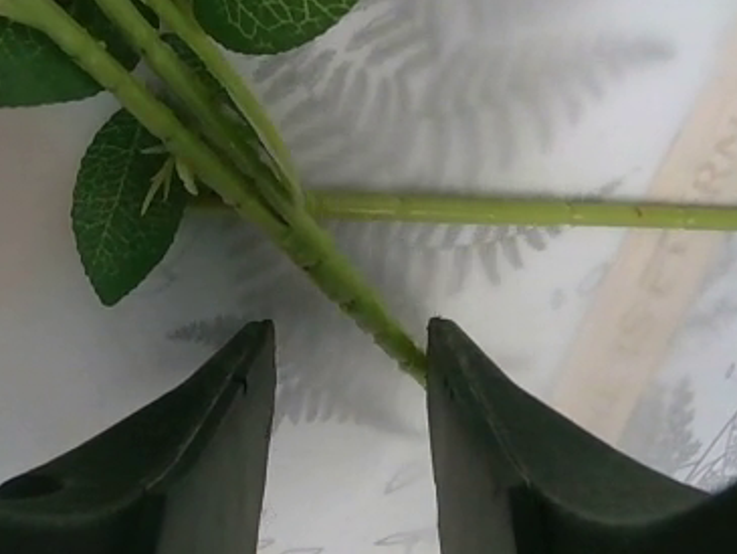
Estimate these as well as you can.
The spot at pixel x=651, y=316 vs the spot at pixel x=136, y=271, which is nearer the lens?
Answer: spot at pixel x=136, y=271
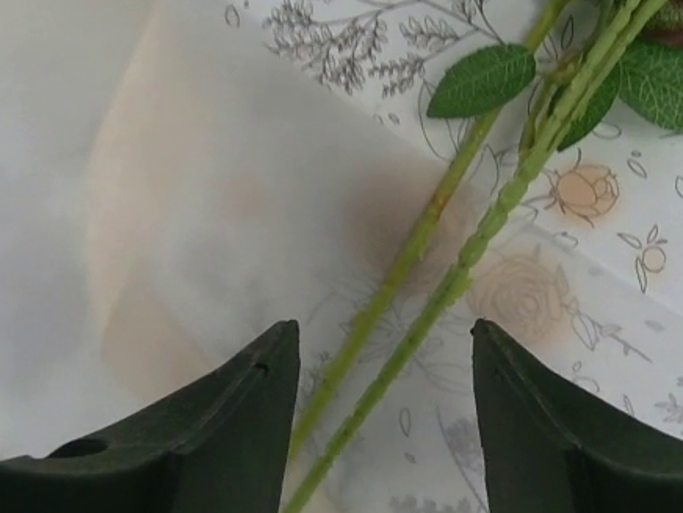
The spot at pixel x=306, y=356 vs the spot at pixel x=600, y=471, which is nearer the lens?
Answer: spot at pixel x=600, y=471
